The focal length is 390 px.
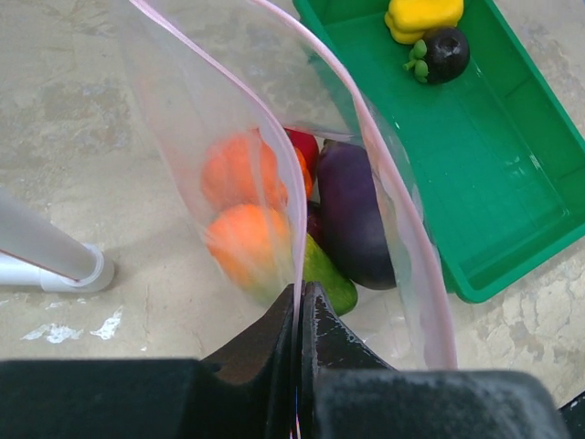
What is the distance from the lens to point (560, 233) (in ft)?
1.340

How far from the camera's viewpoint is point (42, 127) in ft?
1.250

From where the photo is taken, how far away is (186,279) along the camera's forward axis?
36.3cm

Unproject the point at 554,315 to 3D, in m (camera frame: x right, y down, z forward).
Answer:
(0.299, 0.109, 0.420)

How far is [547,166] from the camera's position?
46.6 centimetres

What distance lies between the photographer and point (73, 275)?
284 mm

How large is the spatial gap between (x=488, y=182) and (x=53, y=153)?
18.06 inches

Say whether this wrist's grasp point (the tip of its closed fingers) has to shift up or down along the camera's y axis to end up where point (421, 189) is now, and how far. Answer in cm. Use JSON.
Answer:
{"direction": "up", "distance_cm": 5.9}

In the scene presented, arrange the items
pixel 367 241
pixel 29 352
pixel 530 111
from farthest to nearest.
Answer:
pixel 530 111
pixel 29 352
pixel 367 241

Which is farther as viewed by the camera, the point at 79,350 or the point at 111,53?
the point at 111,53

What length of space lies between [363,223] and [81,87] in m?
0.313

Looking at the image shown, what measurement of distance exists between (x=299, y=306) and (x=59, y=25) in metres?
0.441

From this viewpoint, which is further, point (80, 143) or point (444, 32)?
point (444, 32)

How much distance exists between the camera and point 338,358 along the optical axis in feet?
0.255

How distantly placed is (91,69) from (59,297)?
22.5 centimetres

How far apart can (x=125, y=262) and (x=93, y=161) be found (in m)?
0.102

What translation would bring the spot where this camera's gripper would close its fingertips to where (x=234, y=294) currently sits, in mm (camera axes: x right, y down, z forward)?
(-57, 43, 218)

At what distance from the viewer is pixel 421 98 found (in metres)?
0.470

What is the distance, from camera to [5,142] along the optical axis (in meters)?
0.371

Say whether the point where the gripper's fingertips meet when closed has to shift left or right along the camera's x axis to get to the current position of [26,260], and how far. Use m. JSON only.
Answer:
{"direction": "left", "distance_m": 0.148}

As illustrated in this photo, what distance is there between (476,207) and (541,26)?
0.343 metres

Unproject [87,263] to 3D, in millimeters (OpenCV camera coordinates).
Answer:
(-146, 32, 292)

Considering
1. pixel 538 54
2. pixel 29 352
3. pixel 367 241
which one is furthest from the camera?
pixel 538 54

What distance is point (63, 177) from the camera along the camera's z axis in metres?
0.371

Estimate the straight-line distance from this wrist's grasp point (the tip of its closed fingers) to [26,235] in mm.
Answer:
149

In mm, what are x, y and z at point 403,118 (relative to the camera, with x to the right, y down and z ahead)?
(132, -120, 456)

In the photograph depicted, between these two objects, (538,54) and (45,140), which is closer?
(45,140)
